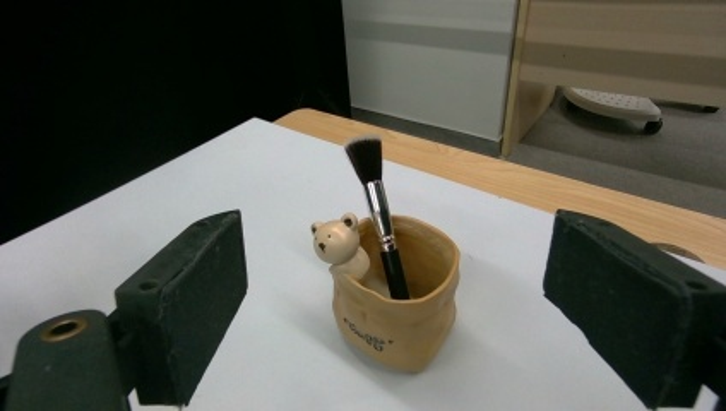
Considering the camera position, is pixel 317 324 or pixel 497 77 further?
pixel 497 77

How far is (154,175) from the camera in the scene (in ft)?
1.589

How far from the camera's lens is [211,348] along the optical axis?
77 mm

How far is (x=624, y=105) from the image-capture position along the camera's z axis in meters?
1.558

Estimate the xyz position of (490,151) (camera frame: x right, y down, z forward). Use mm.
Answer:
(533, -224, 1542)

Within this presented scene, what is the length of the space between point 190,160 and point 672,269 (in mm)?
530

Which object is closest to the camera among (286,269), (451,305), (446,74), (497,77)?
(451,305)

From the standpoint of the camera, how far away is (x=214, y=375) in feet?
0.839

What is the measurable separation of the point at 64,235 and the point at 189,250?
17.18 inches

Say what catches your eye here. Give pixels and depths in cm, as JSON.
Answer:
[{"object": "makeup brush", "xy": [377, 213], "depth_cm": 24.0}]

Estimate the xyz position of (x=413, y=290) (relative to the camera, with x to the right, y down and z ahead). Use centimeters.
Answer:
(3.7, 6.2, 27.0)

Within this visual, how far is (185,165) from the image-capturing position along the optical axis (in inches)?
19.48

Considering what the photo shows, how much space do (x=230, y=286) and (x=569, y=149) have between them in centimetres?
171.6

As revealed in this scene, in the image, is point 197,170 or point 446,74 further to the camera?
point 446,74

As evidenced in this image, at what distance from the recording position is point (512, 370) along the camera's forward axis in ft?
0.780

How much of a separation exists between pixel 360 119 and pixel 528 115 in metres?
0.758

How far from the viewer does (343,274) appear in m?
0.214

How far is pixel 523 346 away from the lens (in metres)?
0.249
